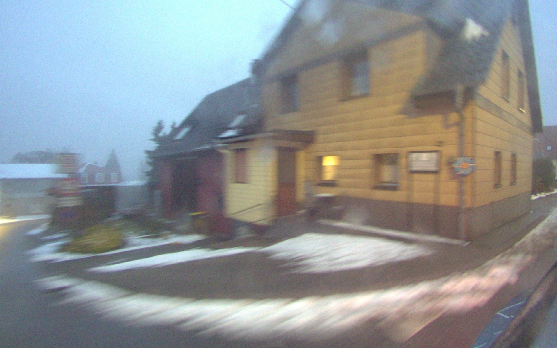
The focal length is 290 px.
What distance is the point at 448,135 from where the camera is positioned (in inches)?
250

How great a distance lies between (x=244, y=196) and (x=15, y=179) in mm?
6922

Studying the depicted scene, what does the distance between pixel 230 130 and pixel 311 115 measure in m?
4.26

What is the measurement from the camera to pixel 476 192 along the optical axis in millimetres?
6020

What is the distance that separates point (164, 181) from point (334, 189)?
1365 cm

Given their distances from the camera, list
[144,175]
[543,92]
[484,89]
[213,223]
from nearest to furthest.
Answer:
[484,89], [543,92], [213,223], [144,175]

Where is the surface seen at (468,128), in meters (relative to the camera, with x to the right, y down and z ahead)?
(4.09, -0.85, 6.06)

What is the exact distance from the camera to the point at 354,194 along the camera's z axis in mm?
8119

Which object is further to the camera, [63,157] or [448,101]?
[63,157]

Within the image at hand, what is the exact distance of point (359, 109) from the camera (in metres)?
8.00

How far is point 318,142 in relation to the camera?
9.07 meters

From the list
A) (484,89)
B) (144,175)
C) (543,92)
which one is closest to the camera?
(484,89)

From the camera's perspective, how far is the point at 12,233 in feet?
28.1

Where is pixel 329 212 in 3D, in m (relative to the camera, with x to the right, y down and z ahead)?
(1.63, 1.18, 8.54)

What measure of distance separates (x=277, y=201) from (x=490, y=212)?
17.8 ft

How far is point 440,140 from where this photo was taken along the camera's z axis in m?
6.48

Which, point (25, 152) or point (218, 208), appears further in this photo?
point (218, 208)

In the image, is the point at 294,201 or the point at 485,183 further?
the point at 294,201

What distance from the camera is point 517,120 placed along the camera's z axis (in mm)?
8704

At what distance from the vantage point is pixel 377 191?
760cm

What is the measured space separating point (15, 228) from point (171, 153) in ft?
26.7

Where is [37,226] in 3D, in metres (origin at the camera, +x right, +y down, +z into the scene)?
(-7.36, 1.67, 8.93)

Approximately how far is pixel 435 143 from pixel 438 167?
539 mm
